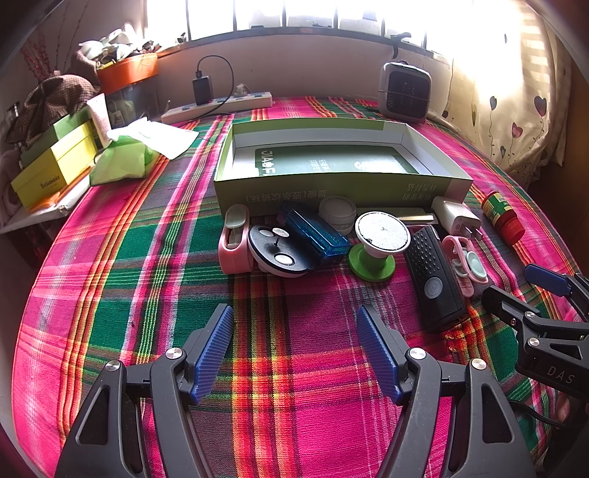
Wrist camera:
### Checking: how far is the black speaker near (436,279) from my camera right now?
11.2 centimetres

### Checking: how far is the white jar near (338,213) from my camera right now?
15.8 centimetres

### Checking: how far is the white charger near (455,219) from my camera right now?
14.2 centimetres

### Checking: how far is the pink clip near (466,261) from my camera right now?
12.3 centimetres

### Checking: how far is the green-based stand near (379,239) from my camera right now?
11.9 centimetres

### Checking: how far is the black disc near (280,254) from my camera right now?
12.8 centimetres

